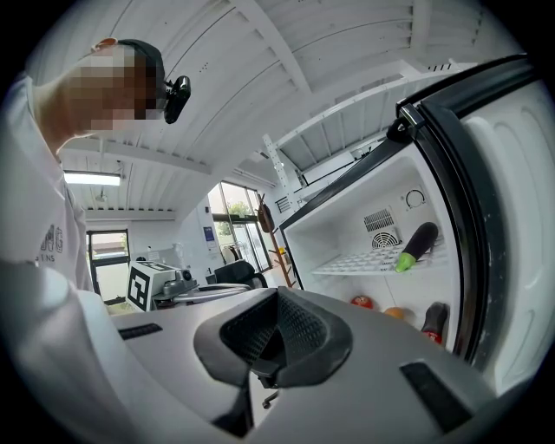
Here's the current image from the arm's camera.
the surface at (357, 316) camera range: 0.06 m
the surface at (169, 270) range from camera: 0.16 m
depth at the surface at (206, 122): 1.29 m
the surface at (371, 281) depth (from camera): 0.37 m
